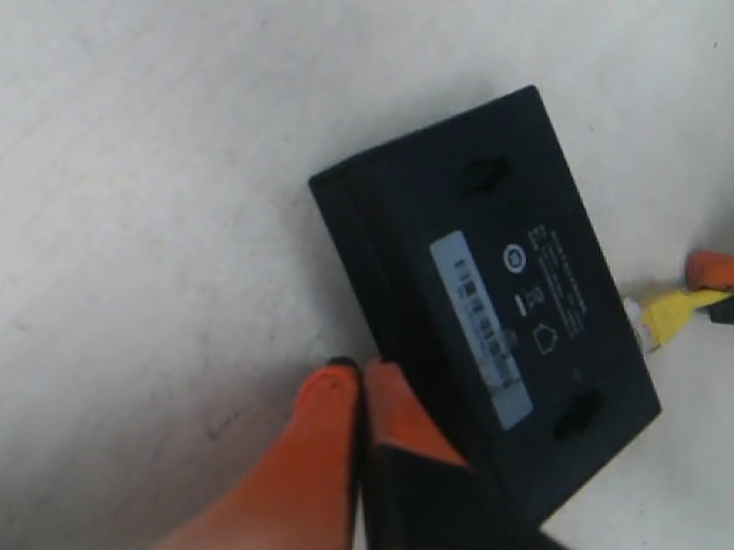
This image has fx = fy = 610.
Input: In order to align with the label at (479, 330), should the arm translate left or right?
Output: Right.
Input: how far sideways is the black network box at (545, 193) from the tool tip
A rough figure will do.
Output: Right 4 cm.
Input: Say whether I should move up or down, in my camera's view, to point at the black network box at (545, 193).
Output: Up.
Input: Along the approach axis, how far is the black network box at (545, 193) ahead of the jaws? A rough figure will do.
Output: About 2 cm.
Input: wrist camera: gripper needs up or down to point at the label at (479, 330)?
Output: Up.
